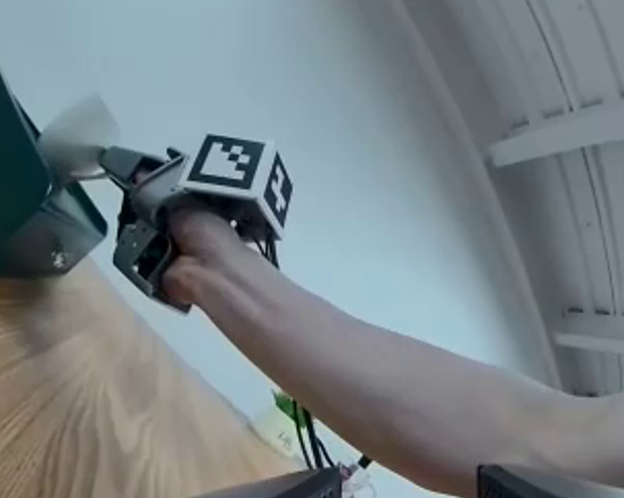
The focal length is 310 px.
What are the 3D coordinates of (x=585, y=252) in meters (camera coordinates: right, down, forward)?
(1.999, -0.056, 1.746)

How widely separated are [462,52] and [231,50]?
140.2cm

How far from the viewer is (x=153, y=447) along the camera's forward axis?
0.649 ft

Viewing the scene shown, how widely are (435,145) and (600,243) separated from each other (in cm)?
141.3

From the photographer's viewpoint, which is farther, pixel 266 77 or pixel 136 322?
pixel 266 77

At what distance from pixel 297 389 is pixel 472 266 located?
6.316 feet

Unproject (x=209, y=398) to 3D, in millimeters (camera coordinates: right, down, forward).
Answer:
(-205, 270, 556)

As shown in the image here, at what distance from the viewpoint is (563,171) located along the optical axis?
5.421 ft

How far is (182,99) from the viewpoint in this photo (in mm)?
1279

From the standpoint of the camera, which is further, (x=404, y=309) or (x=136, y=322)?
(x=404, y=309)

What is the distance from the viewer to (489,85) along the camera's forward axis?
5.895 ft

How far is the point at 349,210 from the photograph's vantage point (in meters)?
1.523

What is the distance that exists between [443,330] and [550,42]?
6.087ft

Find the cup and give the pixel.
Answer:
(79, 140)

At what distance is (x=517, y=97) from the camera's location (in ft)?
5.501

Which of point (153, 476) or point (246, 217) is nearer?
point (153, 476)

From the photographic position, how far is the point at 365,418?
0.514ft

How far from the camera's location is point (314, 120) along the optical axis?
1490 millimetres
